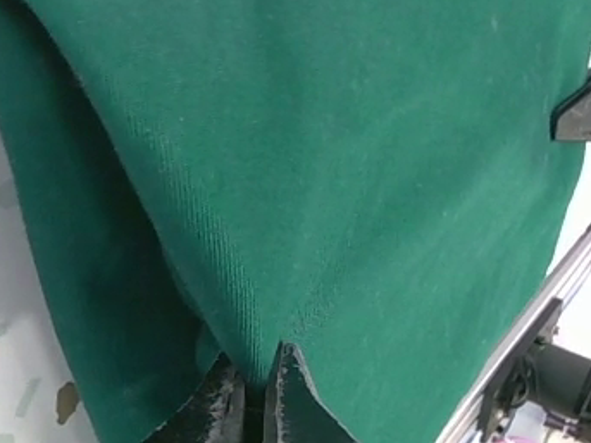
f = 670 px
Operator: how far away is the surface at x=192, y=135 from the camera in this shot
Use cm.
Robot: 13.4 centimetres
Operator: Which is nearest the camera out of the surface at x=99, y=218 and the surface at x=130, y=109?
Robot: the surface at x=130, y=109
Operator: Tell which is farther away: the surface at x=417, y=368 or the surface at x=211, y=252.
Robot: the surface at x=417, y=368
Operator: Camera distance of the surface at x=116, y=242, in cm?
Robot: 15.6 centimetres
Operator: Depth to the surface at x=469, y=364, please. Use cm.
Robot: 29.3 centimetres
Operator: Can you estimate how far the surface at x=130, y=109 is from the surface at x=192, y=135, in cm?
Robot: 1.5 centimetres
